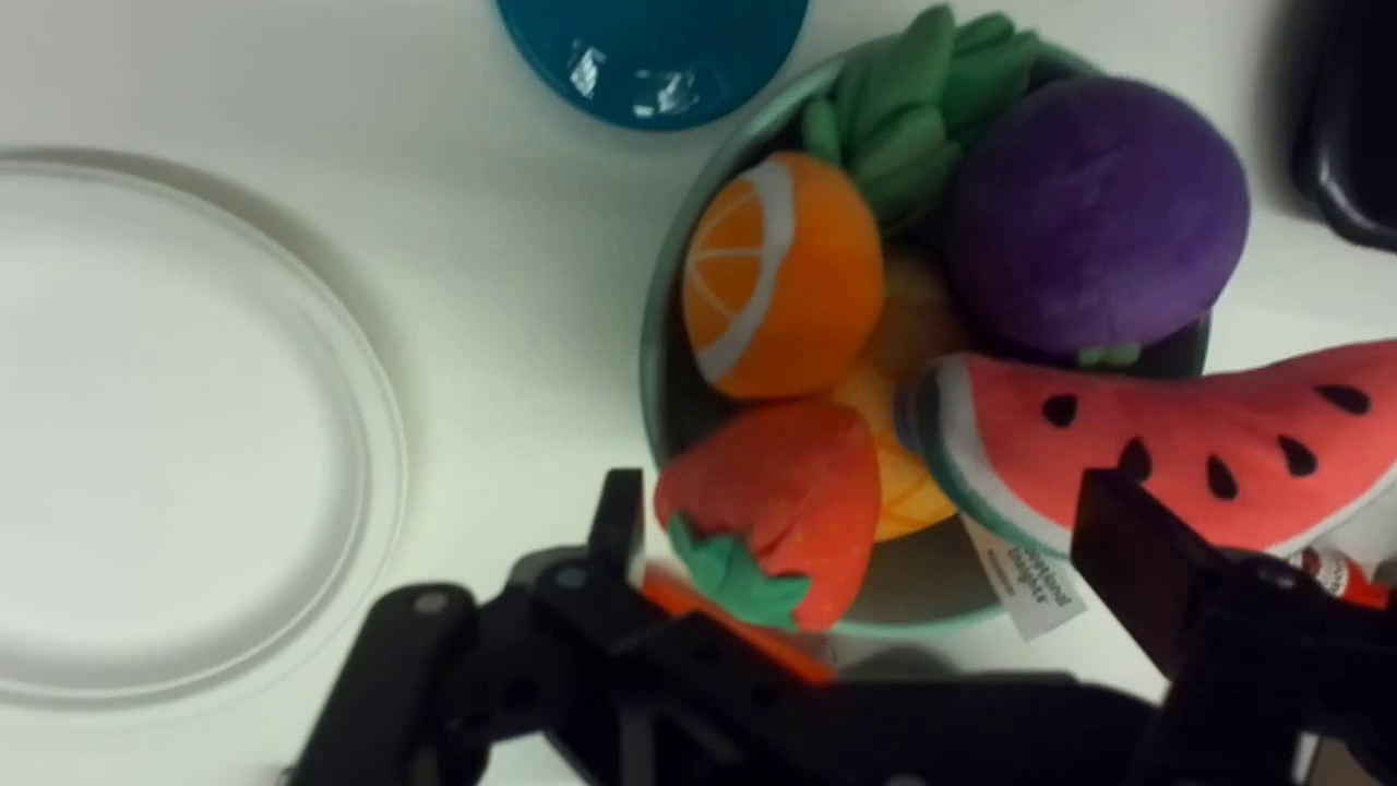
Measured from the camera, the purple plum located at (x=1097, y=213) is 17.4 cm away.
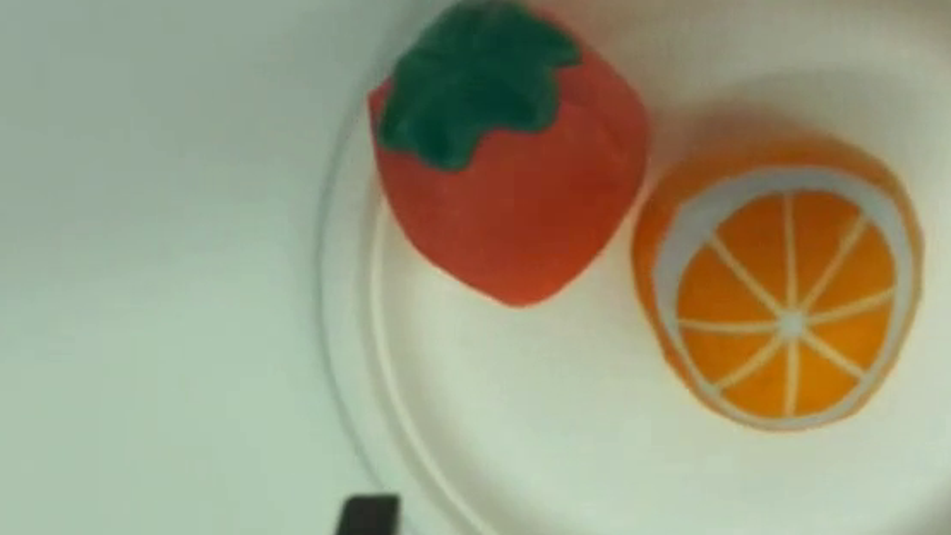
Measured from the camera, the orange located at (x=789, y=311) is 22.7 cm away.
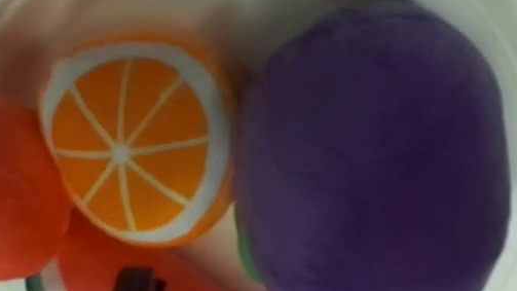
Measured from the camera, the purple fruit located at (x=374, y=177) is 15.9 cm away.
